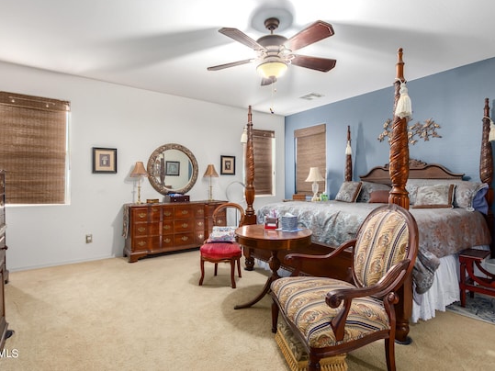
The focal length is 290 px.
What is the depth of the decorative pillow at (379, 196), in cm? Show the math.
Edges: (369, 196), (389, 196)
Actual size ~ 28.5 cm
Apparent size = 389 - 369 = 20 px
Distance from the camera = focal length * actual size / apparent size = 290 * 28.5 / 20 = 413.2 cm
